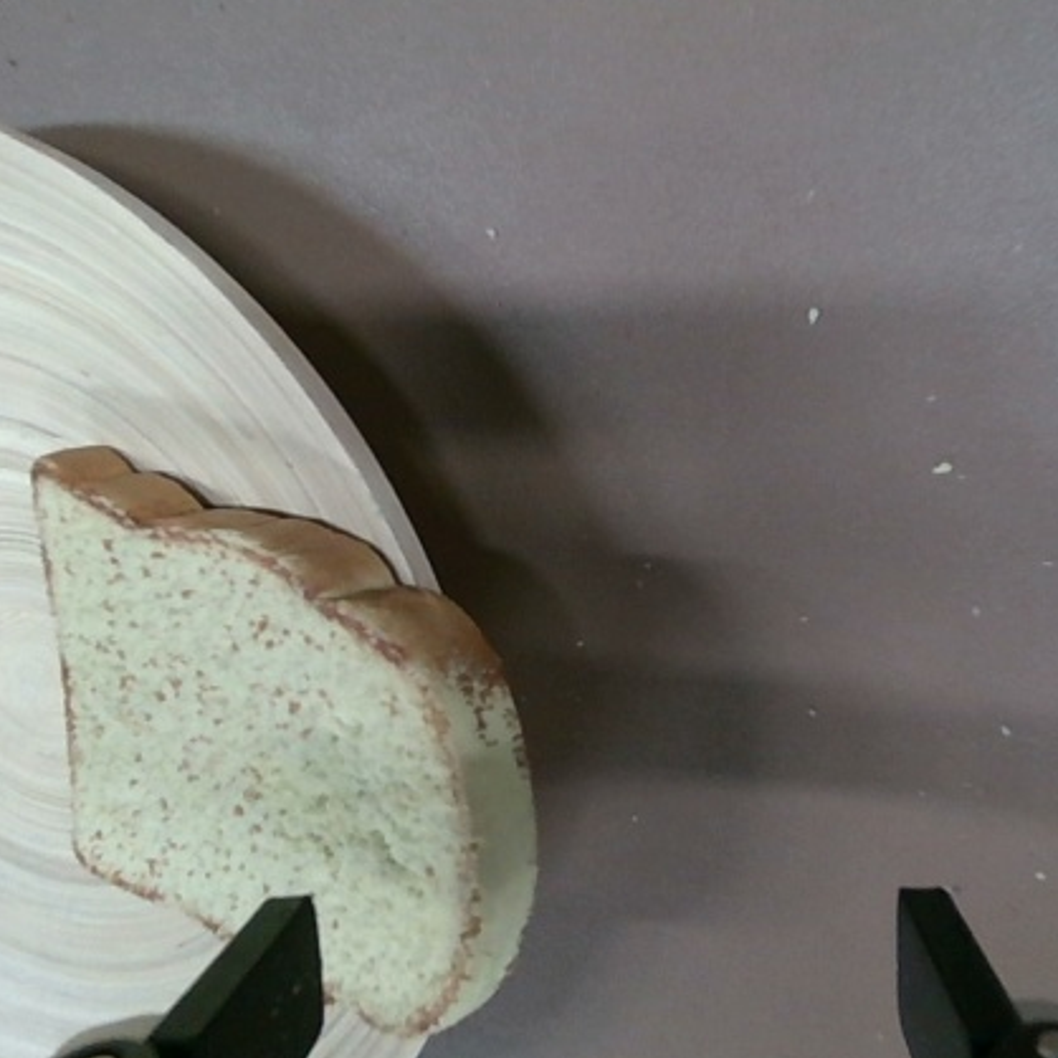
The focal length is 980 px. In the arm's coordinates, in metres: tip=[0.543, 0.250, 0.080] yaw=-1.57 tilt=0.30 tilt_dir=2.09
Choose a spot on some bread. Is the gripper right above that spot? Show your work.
Bread: pixel (294, 720)
Going straight down, the gripper lands at: (715, 710)
Gap right in the image ≈ -0.075 m
Gap up in the image ≈ 0.015 m
Image right, in the arm's axes = (cos(yaw), sin(yaw)) = (cos(-1.57), sin(-1.57)) = (0.001, -1.000)
Image up, in the arm's axes = (-sin(yaw), cos(yaw)) = (1.000, 0.001)
Move = gap right * image right + gap up * image up = -0.075 * (0.001, -1.000) + 0.015 * (1.000, 0.001) = (0.015, 0.075) m
Target = tip + move = (0.543, 0.250) + (0.015, 0.075) = (0.558, 0.325) m
Length of the move = sqrt(0.015^2 + 0.075^2) = 0.076 m
Lined up (within 0.02 m)? 0.076 >= 0.02, so no
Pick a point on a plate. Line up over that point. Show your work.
Plate: pixel (41, 315)
Going straight down, the gripper lands at: (715, 710)
Gap right in the image ≈ -0.156 m
Gap up in the image ≈ 0.095 m
Image right, in the arm's axes = (cos(yaw), sin(yaw)) = (cos(-1.57), sin(-1.57)) = (0.001, -1.000)
Image up, in the arm's axes = (-sin(yaw), cos(yaw)) = (1.000, 0.001)
Move = gap right * image right + gap up * image up = -0.156 * (0.001, -1.000) + 0.095 * (1.000, 0.001) = (0.095, 0.156) m
Target = tip + move = (0.543, 0.250) + (0.095, 0.156) = (0.638, 0.406) m
Length of the move = sqrt(0.095^2 + 0.156^2) = 0.183 m
Lined up before the move (within 0.02 m)? 0.183 >= 0.02, so no
